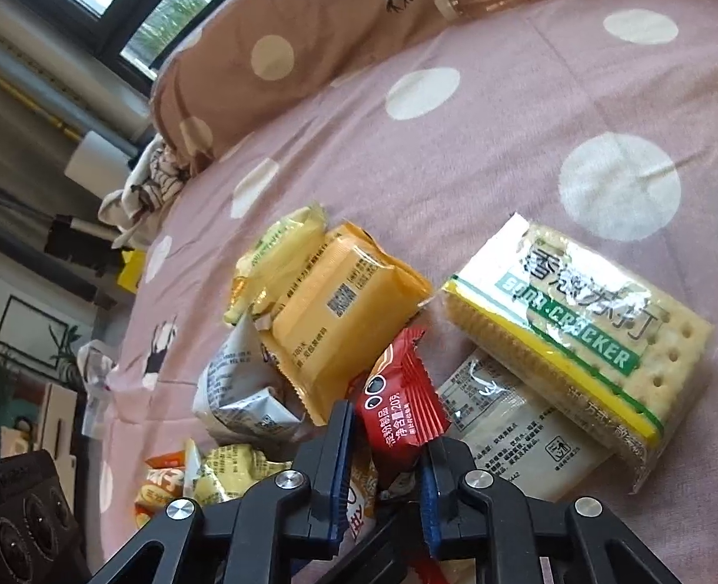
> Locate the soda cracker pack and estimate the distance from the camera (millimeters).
x=579, y=339, 105 millimetres
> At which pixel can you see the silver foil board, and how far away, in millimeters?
silver foil board not found
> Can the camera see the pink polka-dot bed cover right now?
yes
